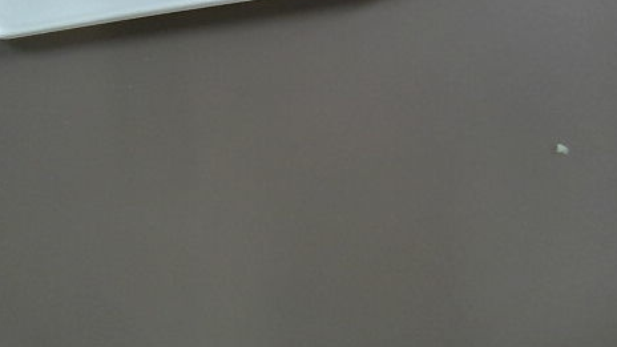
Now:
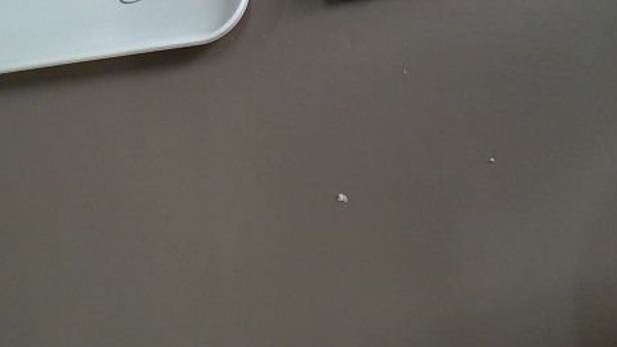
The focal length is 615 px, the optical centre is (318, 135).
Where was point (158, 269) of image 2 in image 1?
[342, 227]
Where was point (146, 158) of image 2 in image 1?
[326, 105]
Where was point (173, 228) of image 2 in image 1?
[359, 182]
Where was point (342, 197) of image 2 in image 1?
[561, 148]
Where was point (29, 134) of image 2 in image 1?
[190, 80]
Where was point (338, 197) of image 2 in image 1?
[556, 148]
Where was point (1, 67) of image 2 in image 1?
[161, 5]
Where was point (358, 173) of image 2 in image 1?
[582, 121]
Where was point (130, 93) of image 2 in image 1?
[307, 34]
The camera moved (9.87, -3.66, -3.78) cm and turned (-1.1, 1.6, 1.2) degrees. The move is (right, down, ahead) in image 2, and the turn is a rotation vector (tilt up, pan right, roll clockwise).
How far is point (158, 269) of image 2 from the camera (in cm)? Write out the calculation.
Match in image 1: (342, 227)
Lens distortion: small
Without the rotation = (342, 227) rotated by (1.1, -1.6, -1.2) degrees = (327, 215)
Shift in x = 327 − 158 = 169 px
Pixels from centre = 327 − 318 = 9 px
Depth = (focal length × move right − pixels from centre × move ahead) ÷ shift = (615 × 9.87 − 9 × (-3.78)) ÷ 169 = (6070.05 − (-34.02)) ÷ 169 = 6104.07 ÷ 169 = 36.1 cm
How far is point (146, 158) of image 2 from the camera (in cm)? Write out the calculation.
Match in image 1: (326, 105)
Lens distortion: small
Without the rotation = (326, 105) rotated by (1.1, -1.6, -1.2) degrees = (308, 93)
Shift in x = 308 − 146 = 162 px
Pixels from centre = 308 − 318 = -10 px
Depth = (focal length × move right − pixels from centre × move ahead) ÷ shift = (615 × 9.87 − (-10) × (-3.78)) ÷ 162 = (6070.05 − 37.8) ÷ 162 = 6032.25 ÷ 162 = 37.2 cm
